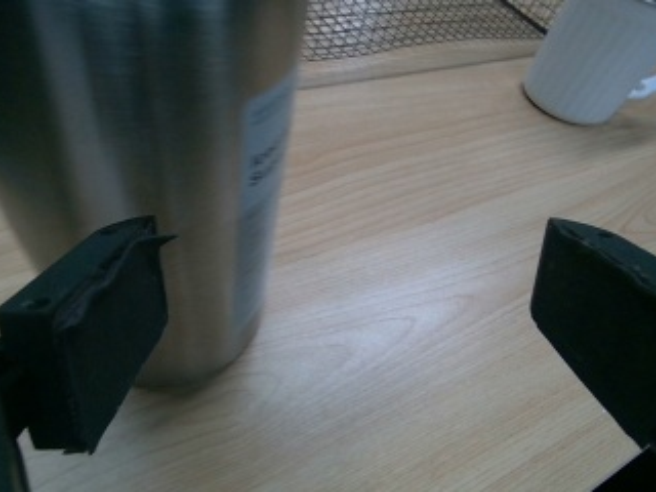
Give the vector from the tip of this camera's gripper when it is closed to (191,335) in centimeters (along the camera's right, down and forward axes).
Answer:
(-5.1, 3.6, 4.9)

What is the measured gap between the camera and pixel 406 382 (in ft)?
0.681

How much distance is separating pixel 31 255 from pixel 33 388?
0.240 ft

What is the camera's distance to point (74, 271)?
72 millimetres

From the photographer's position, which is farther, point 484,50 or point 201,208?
point 484,50

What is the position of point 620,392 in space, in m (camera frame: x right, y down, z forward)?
(0.049, 0.024, 0.074)

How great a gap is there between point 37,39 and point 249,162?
0.049m

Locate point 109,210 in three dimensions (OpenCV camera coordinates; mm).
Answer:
(-52, -9, 105)

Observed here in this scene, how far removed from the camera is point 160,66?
3.16 inches

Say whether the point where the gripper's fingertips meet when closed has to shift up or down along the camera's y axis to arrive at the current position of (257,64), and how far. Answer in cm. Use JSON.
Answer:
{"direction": "up", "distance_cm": 3.3}

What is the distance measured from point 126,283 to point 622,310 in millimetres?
85

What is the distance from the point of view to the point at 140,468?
167mm

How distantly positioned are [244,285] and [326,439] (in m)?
0.079

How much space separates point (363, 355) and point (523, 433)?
0.080 m

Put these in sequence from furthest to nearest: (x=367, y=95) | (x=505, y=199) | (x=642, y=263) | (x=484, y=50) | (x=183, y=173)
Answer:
1. (x=484, y=50)
2. (x=367, y=95)
3. (x=505, y=199)
4. (x=183, y=173)
5. (x=642, y=263)

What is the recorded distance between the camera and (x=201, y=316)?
0.151m

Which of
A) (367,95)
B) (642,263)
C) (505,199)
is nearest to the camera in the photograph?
(642,263)

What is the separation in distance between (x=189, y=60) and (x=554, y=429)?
0.711ft

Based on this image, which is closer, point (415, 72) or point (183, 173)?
point (183, 173)

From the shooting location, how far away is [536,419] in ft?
0.682

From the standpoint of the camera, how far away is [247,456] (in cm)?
17.7

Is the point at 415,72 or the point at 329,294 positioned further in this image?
the point at 415,72

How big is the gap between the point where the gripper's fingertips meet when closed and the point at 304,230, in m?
0.148

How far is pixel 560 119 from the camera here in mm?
379

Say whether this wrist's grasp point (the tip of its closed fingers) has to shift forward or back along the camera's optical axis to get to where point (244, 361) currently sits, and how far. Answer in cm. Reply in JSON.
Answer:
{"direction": "forward", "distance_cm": 9.3}

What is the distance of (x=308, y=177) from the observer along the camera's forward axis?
0.925 feet

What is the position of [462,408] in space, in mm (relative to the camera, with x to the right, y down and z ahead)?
(62, 75, 205)
